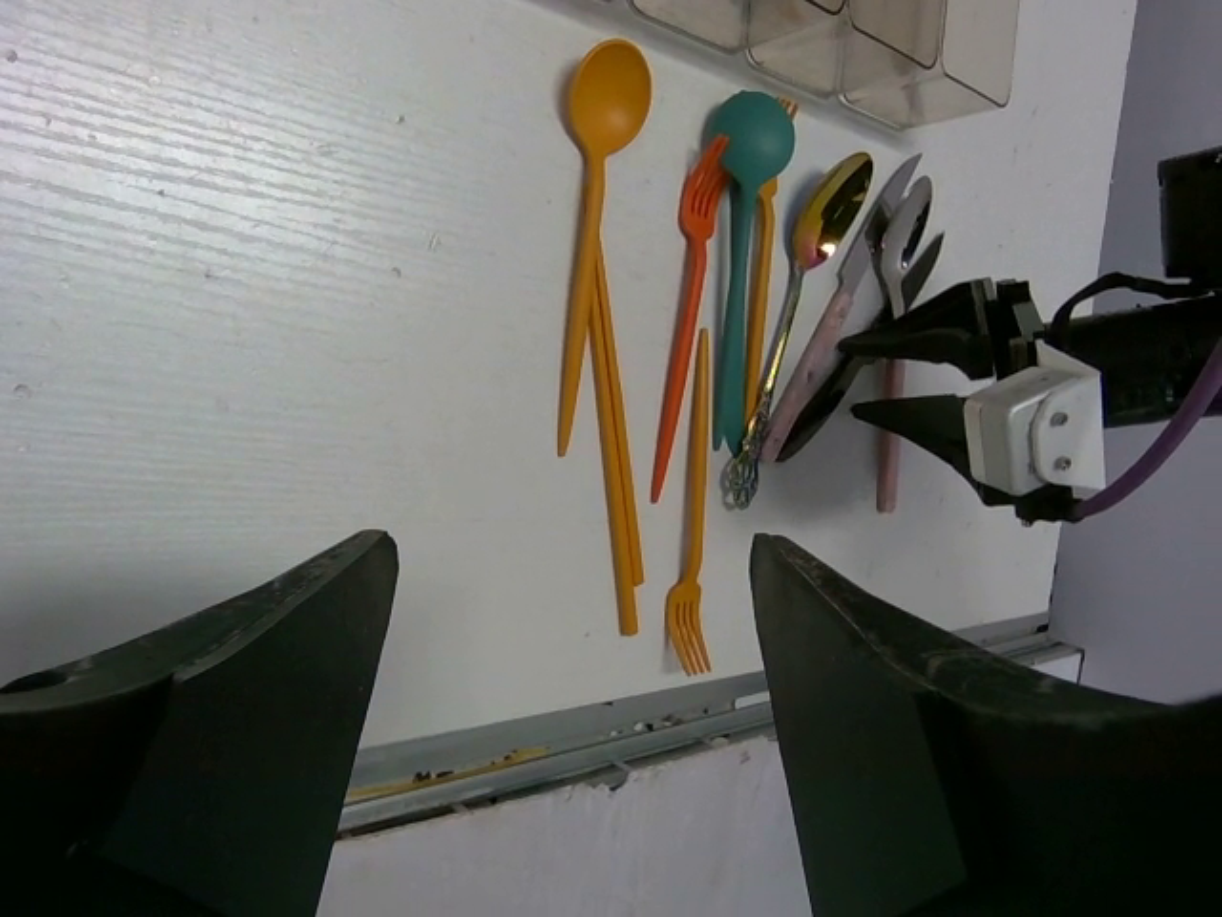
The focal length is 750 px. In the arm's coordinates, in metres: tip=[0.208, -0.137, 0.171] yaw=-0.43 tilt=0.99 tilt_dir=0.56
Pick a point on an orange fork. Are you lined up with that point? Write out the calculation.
Orange fork: at (707, 182)
Spot straight below the gripper: (303, 473)
Error right in the image ~ 0.194 m
Error up in the image ~ 0.130 m
Image right, in the arm's axes = (cos(yaw), sin(yaw)) = (cos(-0.43), sin(-0.43)) = (0.909, -0.417)
Image up, in the arm's axes = (-sin(yaw), cos(yaw)) = (0.417, 0.909)
Move = error right * image right + error up * image up = 0.194 * (0.909, -0.417) + 0.130 * (0.417, 0.909) = (0.231, 0.037) m
Target = tip + move = (0.208, -0.137) + (0.231, 0.037) = (0.439, -0.100) m
Length of the move = sqrt(0.231**2 + 0.037**2) = 0.234 m
Lined up (within 0.02 m)? 0.234 >= 0.02, so no
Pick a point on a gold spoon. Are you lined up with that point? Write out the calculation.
Gold spoon: at (825, 220)
Spot straight below the gripper: (303, 473)
Error right in the image ~ 0.271 m
Error up in the image ~ 0.119 m
Image right, in the arm's axes = (cos(yaw), sin(yaw)) = (cos(-0.43), sin(-0.43)) = (0.909, -0.417)
Image up, in the arm's axes = (-sin(yaw), cos(yaw)) = (0.417, 0.909)
Move = error right * image right + error up * image up = 0.271 * (0.909, -0.417) + 0.119 * (0.417, 0.909) = (0.296, -0.005) m
Target = tip + move = (0.208, -0.137) + (0.296, -0.005) = (0.504, -0.142) m
Length of the move = sqrt(0.296**2 + (-0.005)**2) = 0.296 m
Lined up (within 0.02 m)? 0.296 >= 0.02, so no
